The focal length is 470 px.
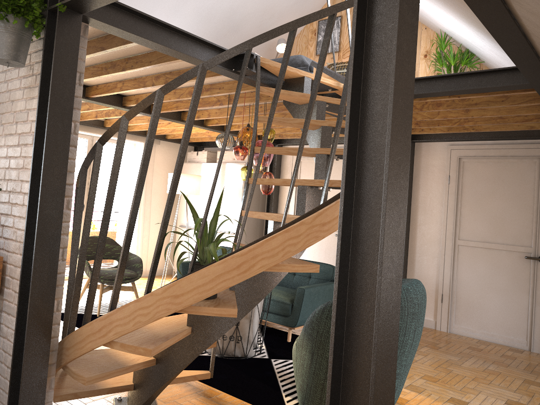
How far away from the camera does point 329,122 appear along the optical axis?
3345 mm

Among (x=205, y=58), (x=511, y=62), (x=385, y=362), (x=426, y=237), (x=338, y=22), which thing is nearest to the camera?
(x=385, y=362)

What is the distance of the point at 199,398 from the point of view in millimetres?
3277

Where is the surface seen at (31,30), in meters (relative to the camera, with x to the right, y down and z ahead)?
(-1.34, -0.85, 2.62)

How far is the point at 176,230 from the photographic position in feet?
26.8

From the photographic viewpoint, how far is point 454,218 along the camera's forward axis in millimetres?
5763

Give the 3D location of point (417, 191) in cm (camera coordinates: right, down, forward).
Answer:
(193, 11, 612)

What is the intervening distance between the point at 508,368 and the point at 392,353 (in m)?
3.98

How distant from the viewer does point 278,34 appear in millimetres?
2347

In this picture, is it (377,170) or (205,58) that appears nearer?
(377,170)

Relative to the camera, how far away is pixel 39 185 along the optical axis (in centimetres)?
252

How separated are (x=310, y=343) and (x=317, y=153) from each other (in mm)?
1247

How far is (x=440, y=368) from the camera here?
4310 mm

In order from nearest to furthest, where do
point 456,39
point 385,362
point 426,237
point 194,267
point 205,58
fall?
1. point 385,362
2. point 194,267
3. point 205,58
4. point 456,39
5. point 426,237

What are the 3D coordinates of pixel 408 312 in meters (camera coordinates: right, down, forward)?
(0.86, 0.80, 2.90)

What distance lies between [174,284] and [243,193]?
1.16 m

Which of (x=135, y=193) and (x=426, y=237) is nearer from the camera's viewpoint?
(x=135, y=193)

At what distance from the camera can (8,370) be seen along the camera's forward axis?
2672 mm

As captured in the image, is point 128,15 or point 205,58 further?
point 205,58

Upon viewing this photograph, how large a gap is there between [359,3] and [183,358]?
7.18ft

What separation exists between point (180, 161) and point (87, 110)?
403 cm

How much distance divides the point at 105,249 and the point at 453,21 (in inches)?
183

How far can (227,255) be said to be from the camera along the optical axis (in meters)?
2.27
